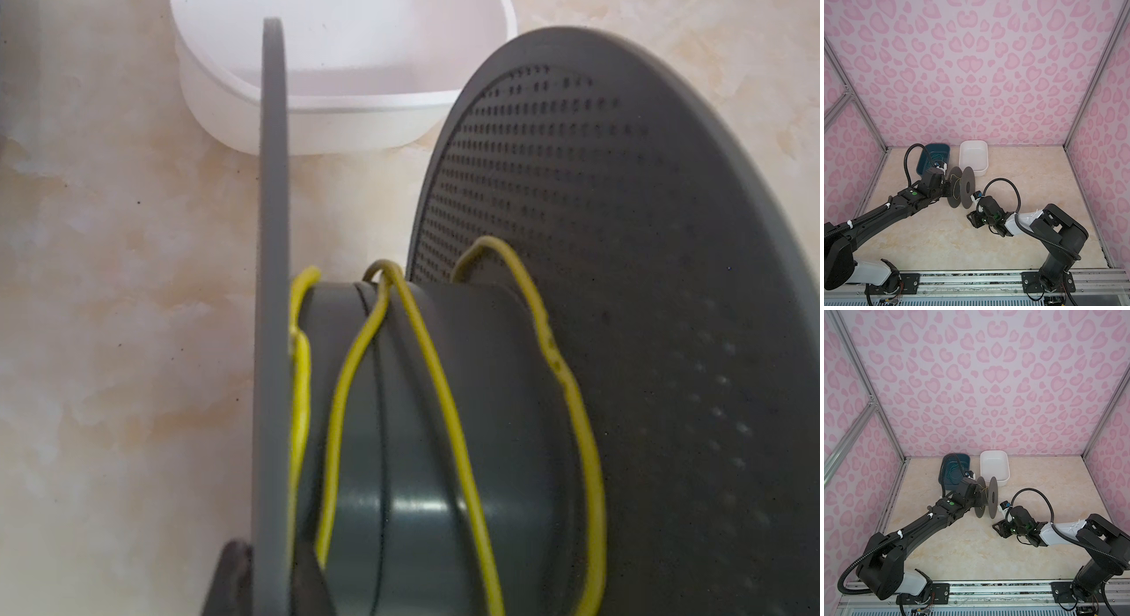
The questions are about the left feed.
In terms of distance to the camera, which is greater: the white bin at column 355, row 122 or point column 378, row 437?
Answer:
the white bin at column 355, row 122
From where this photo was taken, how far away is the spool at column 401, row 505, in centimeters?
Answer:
approximately 12.2 cm
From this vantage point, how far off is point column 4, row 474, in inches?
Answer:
approximately 8.1 in
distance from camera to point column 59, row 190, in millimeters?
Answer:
approximately 236 mm
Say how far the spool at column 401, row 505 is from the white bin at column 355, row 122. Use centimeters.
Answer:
approximately 17.7 cm
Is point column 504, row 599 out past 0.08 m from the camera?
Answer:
yes
